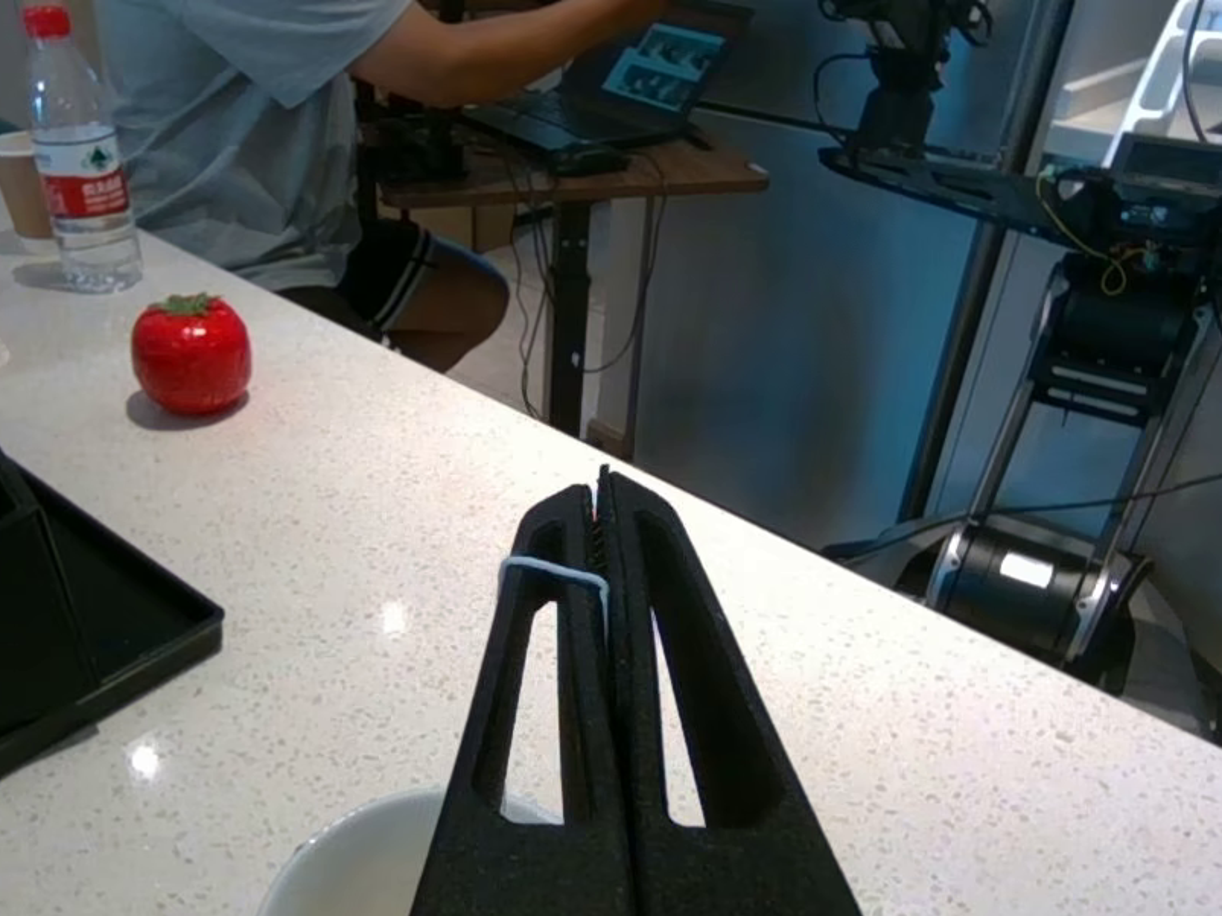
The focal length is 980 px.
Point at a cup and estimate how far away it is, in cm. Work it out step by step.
Pixel: (8, 149)
Edges: (4, 135), (28, 240)
Size in pixels = sqrt((28 - 4)^2 + (240 - 135)^2) = 108 px
True size ≈ 9.4 cm
Distance = focal length * true size / size in pixels = 980 * 9.4 / 108 = 85.3 cm
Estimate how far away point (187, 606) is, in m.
0.467
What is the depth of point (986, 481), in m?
1.141
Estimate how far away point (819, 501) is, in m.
1.783
